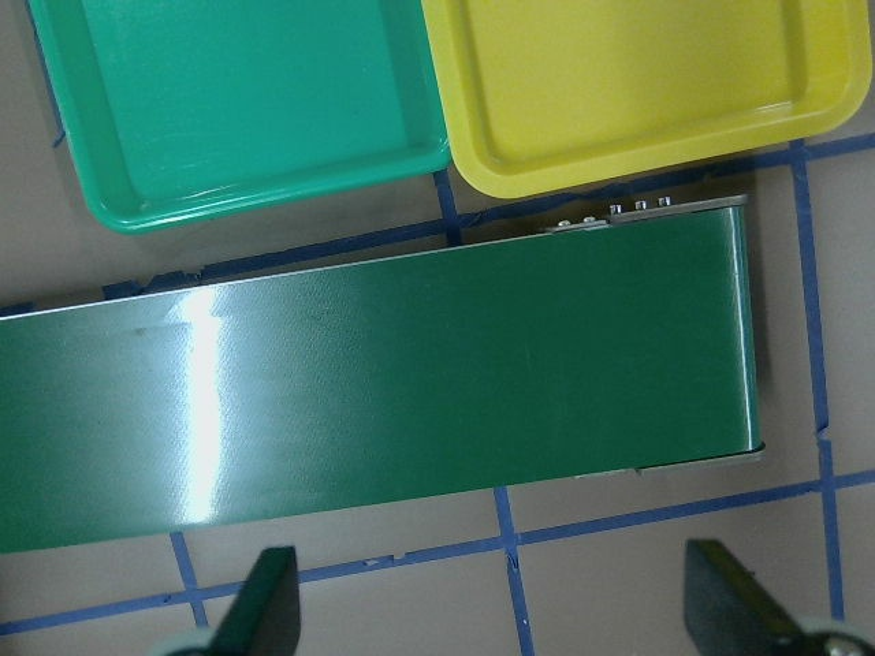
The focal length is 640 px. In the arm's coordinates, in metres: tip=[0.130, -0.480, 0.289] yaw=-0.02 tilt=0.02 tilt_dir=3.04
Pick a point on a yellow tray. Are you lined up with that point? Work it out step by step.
Yellow tray: at (566, 92)
Spot straight below the gripper: (467, 382)
Offset right in the picture ≈ 0.070 m
Offset up in the picture ≈ 0.182 m
Picture right, in the arm's axes = (cos(yaw), sin(yaw)) = (cos(-0.02), sin(-0.02)) = (1.000, -0.020)
Picture up, in the arm's axes = (-sin(yaw), cos(yaw)) = (0.020, 1.000)
Move = offset right × picture right + offset up × picture up = 0.070 × (1.000, -0.020) + 0.182 × (0.020, 1.000) = (0.074, 0.181) m
Goal = tip + move = (0.130, -0.480) + (0.074, 0.181) = (0.204, -0.299) m
Length of the move = √(0.074² + 0.181²) = 0.196 m
Lined up (within 0.02 m)? 0.196 ≥ 0.02, so no
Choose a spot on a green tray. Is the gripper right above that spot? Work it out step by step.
Green tray: at (208, 108)
Spot straight below the gripper: (467, 382)
Offset right in the picture ≈ -0.168 m
Offset up in the picture ≈ 0.179 m
Picture right, in the arm's axes = (cos(yaw), sin(yaw)) = (cos(-0.02), sin(-0.02)) = (1.000, -0.020)
Picture up, in the arm's axes = (-sin(yaw), cos(yaw)) = (0.020, 1.000)
Move = offset right × picture right + offset up × picture up = -0.168 × (1.000, -0.020) + 0.179 × (0.020, 1.000) = (-0.164, 0.182) m
Goal = tip + move = (0.130, -0.480) + (-0.164, 0.182) = (-0.034, -0.298) m
Length of the move = √((-0.164)² + 0.182²) = 0.245 m
Lined up (within 0.02 m)? 0.245 ≥ 0.02, so no
